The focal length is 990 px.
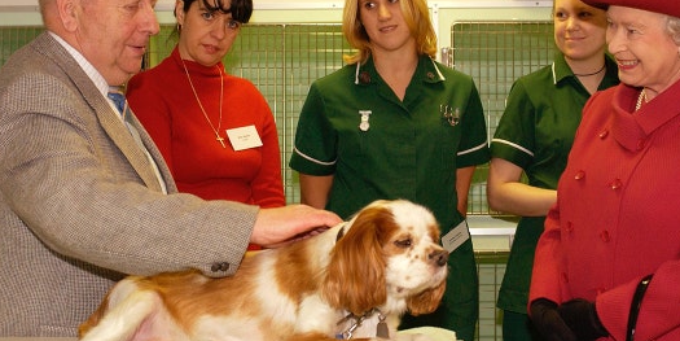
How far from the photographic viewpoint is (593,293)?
2.49 m

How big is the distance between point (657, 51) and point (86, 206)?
139 cm

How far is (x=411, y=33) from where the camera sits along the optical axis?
12.5 ft

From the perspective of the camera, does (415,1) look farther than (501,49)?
No

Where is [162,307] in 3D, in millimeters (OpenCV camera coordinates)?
(-423, 327, 2378)

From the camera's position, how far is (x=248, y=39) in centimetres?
517

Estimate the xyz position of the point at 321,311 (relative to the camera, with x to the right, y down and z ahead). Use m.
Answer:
(-0.04, 0.32, 2.28)

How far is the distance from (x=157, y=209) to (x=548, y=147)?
199 cm

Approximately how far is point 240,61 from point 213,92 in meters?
1.24

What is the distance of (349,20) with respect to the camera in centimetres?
386

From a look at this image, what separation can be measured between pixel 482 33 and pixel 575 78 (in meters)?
1.36

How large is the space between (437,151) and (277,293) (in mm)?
1497

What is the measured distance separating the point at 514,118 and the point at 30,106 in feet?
6.68

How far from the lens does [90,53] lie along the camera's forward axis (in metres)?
2.59

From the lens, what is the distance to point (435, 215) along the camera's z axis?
372 cm

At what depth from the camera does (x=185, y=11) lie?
3.93 metres

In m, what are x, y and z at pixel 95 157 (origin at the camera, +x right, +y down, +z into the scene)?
(-0.52, -0.03, 2.12)

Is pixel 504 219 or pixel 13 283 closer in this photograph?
pixel 13 283

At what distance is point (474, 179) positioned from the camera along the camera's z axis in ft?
16.8

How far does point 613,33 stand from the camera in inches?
97.9

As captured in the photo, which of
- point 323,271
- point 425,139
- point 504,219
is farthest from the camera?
point 504,219

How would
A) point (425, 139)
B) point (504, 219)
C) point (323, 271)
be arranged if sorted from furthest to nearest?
point (504, 219) > point (425, 139) > point (323, 271)

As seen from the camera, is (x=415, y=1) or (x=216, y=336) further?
(x=415, y=1)
